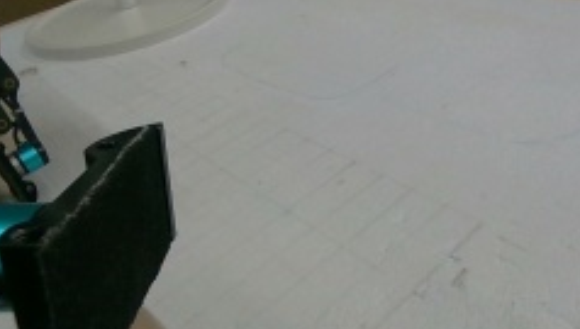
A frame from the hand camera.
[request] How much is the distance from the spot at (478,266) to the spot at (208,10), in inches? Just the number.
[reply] 15.5
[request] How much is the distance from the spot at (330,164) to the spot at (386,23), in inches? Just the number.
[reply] 7.8
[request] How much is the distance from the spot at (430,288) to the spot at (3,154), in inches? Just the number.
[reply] 9.0
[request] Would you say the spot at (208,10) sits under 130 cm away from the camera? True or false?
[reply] true
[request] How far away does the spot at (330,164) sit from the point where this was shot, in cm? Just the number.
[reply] 28.4
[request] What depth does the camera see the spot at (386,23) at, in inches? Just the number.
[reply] 17.0
